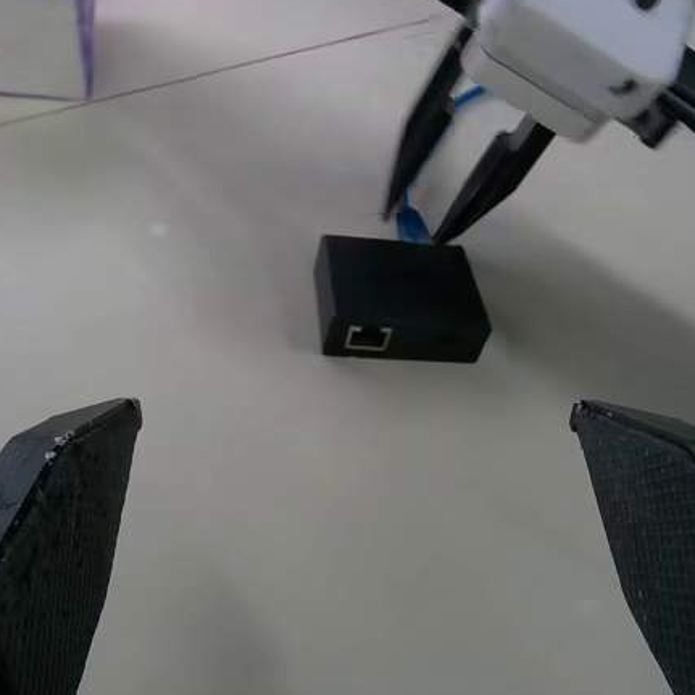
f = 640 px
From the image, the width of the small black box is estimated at 0.056 m.
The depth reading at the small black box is 0.206 m.
